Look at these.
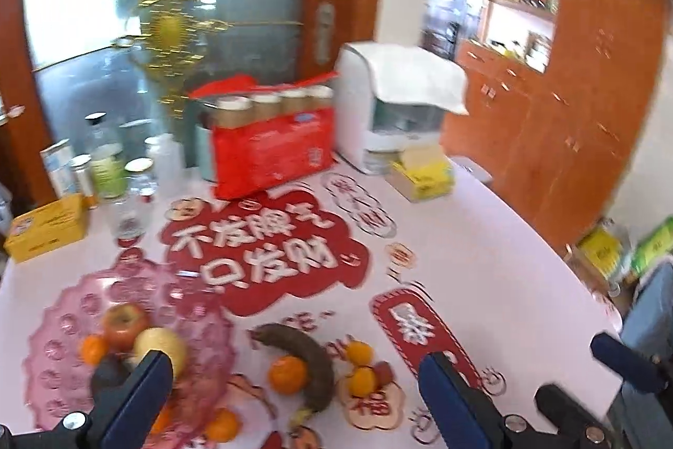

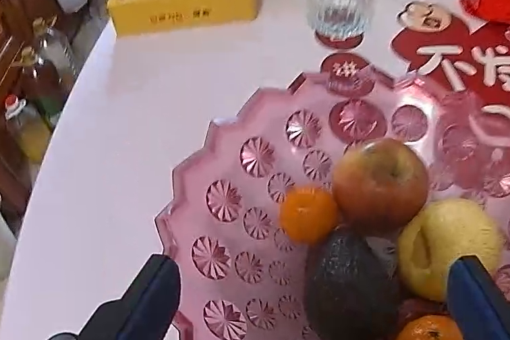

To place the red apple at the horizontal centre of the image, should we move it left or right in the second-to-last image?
right
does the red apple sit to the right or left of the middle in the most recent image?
right
